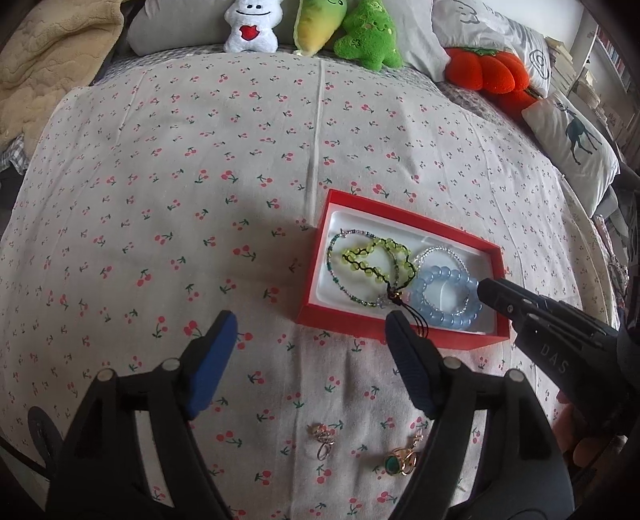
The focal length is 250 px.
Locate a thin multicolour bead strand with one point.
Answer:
[331, 260]

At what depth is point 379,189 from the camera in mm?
252

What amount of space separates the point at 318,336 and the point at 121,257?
191 mm

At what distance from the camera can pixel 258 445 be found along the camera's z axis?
13.6 cm

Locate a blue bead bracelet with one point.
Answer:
[440, 300]

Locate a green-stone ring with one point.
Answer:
[397,462]

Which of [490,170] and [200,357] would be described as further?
[490,170]

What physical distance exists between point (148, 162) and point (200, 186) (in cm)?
8.7

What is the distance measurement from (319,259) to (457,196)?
243 mm

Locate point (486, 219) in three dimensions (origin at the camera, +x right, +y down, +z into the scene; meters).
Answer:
(0.248, -0.045, 0.279)

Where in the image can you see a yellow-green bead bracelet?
(376, 256)

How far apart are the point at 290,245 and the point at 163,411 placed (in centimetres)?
17.5

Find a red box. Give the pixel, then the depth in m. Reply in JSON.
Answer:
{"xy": [315, 275], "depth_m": 0.164}

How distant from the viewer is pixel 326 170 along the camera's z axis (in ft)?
0.835

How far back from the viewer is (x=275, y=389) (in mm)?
159

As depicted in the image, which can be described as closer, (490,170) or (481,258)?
(481,258)

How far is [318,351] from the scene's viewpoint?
180 millimetres

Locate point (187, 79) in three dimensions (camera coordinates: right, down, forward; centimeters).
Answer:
(-18.5, -26.0, 27.1)

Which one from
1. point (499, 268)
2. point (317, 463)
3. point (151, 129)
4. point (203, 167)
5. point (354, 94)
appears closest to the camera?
point (317, 463)

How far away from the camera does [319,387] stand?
166 millimetres

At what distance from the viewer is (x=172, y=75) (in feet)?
0.878

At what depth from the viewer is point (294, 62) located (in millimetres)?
316
